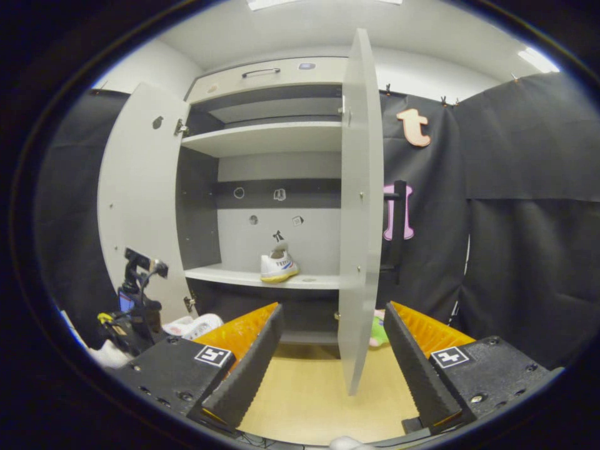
I want to know how far the spot at pixel 416,368 is from the camera. Report lengths in inches. Number only.
Answer: 2.3
Depth-wise, which is further back, the spot at pixel 419,179 or the spot at pixel 304,153?
Answer: spot at pixel 419,179
For the log: distance between the spot at pixel 479,208 and the spot at pixel 416,368 (inches)? Number only.
Answer: 43.9
What's nearer the camera in this picture, the spot at pixel 314,216 or the spot at pixel 419,300?
Answer: spot at pixel 314,216
For this image, determine the depth of the spot at pixel 479,208. Report lengths in inches. Number only.
Answer: 28.7
